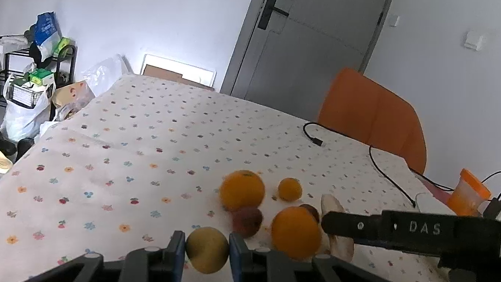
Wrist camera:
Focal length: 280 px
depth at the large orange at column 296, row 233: 20 centimetres
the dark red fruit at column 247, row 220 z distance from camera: 21 centimetres
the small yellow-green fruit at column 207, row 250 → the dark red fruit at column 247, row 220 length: 8 centimetres
